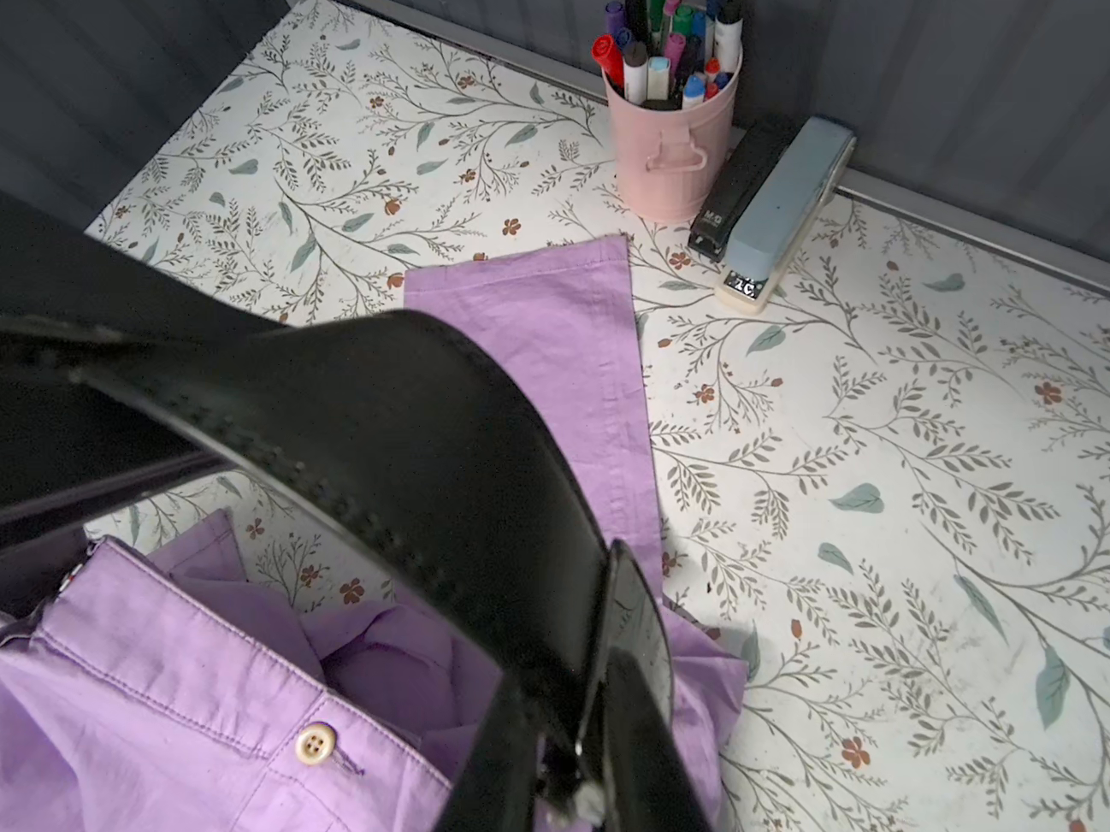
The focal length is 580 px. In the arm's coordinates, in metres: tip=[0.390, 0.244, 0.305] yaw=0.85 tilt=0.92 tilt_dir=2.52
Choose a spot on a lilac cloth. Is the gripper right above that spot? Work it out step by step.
Lilac cloth: at (109, 734)
Spot straight below the gripper: (581, 686)
Offset right in the image: about -0.221 m
Offset up in the image: about -0.026 m
Image right, in the arm's axes = (cos(yaw), sin(yaw)) = (cos(0.85), sin(0.85)) = (0.660, 0.751)
Image up, in the arm's axes = (-sin(yaw), cos(yaw)) = (-0.751, 0.660)
Move = offset right * image right + offset up * image up = -0.221 * (0.660, 0.751) + (-0.026) * (-0.751, 0.660) = (-0.126, -0.183) m
Goal = tip + move = (0.390, 0.244) + (-0.126, -0.183) = (0.264, 0.061) m
Length of the move = sqrt((-0.126)^2 + (-0.183)^2) = 0.222 m
Lined up (within 0.02 m)? 0.222 >= 0.02, so no
